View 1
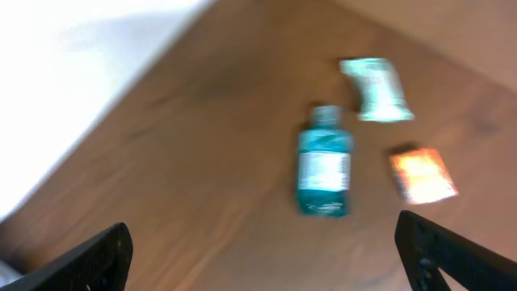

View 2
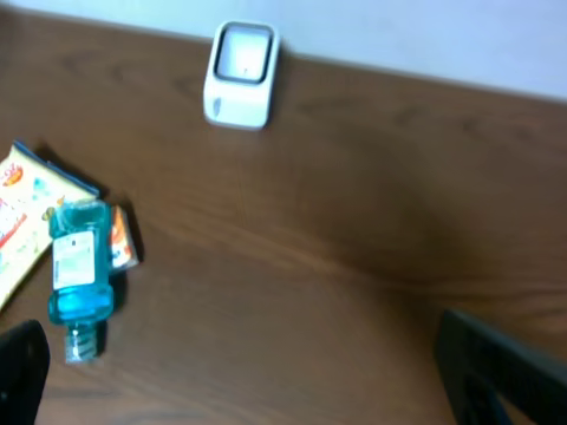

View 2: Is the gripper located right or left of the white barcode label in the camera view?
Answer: right
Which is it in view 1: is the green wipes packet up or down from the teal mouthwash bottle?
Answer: up
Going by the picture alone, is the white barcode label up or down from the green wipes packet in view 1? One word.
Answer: down
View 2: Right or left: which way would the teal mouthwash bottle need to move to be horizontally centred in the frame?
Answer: right
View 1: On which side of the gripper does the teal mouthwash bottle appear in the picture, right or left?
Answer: right
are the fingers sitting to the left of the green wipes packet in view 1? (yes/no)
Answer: yes
